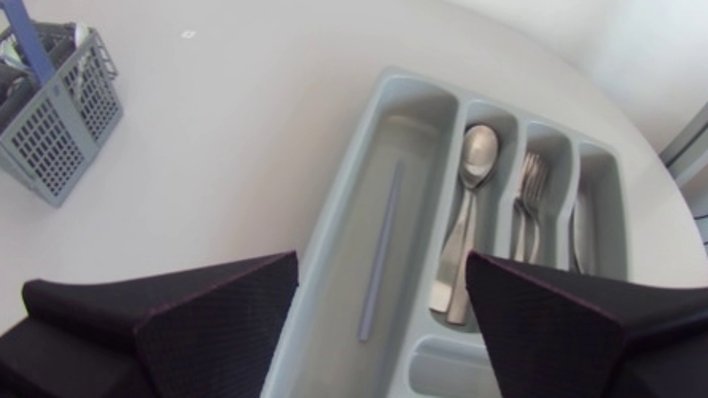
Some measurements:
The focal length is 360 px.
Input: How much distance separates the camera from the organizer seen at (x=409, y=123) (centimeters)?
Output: ~38 centimeters
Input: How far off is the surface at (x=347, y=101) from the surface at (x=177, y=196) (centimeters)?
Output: ~21 centimeters
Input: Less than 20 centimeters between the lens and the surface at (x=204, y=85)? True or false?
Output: false
